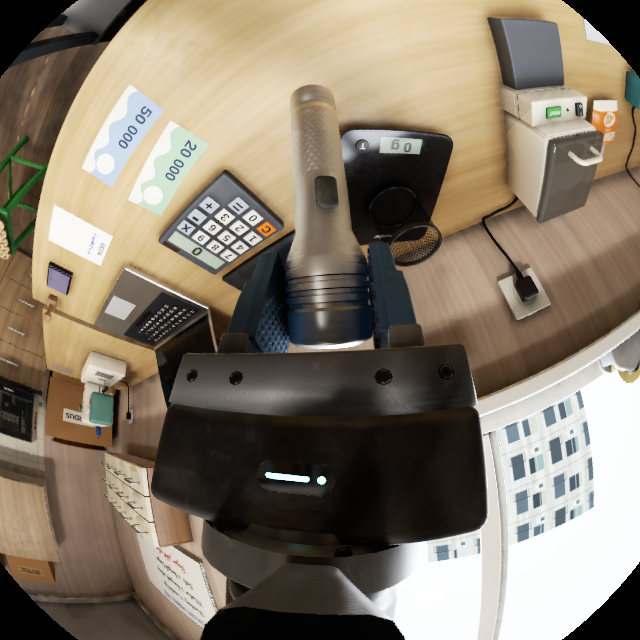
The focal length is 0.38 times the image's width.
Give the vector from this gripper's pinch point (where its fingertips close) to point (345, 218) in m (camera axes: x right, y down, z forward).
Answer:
(0.009, -0.026, -0.016)

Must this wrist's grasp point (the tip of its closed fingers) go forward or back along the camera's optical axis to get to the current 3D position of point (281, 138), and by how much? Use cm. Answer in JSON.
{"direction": "forward", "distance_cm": 11.3}

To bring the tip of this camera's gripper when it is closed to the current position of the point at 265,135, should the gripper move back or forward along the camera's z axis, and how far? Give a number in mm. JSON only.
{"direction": "forward", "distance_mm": 106}

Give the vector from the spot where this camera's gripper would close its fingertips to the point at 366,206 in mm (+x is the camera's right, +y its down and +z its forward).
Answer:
(68, -151, 214)

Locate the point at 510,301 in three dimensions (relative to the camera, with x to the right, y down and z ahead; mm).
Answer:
(341, -33, 339)

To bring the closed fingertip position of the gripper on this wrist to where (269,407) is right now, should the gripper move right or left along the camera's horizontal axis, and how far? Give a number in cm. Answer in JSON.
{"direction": "left", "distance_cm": 1.8}

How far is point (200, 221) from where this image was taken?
30.9 cm

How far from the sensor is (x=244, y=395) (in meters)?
0.07

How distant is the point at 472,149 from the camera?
0.26 meters

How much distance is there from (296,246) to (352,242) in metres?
0.03

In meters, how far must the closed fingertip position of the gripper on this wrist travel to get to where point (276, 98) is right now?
0.24

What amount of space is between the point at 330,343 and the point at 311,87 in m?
0.15

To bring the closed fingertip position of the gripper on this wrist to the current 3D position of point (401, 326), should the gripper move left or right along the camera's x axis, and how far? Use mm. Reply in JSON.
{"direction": "right", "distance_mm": 23}

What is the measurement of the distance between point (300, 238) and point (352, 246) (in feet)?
0.08

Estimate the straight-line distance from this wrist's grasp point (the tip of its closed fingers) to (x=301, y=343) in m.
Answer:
0.04

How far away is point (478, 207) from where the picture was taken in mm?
371

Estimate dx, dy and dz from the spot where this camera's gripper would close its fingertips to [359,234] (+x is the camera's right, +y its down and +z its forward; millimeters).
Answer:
(64, -123, 267)

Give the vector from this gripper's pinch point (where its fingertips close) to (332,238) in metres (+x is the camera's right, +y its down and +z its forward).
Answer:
(0.002, -0.012, -0.023)

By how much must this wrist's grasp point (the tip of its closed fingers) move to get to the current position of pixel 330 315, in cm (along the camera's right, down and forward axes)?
(0.0, 2.3, -2.4)

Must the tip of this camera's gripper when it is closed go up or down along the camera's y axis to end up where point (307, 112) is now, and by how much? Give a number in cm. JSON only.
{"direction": "up", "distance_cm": 9.5}
